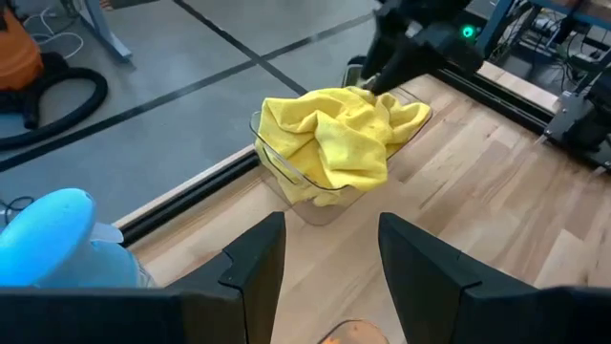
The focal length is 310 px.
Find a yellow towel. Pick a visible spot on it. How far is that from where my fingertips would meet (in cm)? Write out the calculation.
Where the fingertips would meet: at (336, 229), depth ≈ 11.0 cm
Yellow towel: at (334, 134), depth ≈ 40.8 cm
Forward = object depth - fingertip depth = 40.8 - 11.0 = 29.8 cm
Right of the fingertips ≈ 2.5 cm
Down from the fingertips ≈ -7.3 cm
Total distance = sqrt(forward^2 + right^2 + down^2) = sqrt(29.8^2 + 2.5^2 + (-7.3)^2) = 30.8 cm
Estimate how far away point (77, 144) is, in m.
1.600
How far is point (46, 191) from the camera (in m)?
1.413
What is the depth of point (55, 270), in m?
0.160
